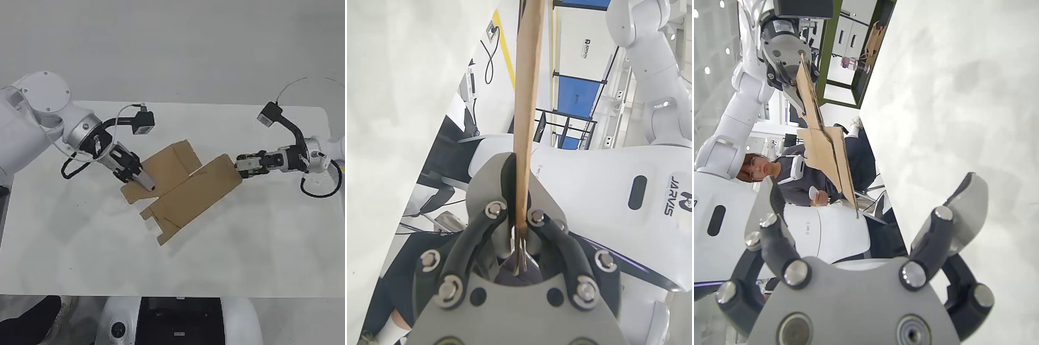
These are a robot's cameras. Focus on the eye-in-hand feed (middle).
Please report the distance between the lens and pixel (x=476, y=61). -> 1379 mm
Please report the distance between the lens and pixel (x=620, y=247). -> 347 mm
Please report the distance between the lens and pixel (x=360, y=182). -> 275 mm
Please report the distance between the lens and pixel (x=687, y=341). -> 2891 mm
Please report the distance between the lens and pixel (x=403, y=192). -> 368 mm
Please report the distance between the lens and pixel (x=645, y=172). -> 349 mm
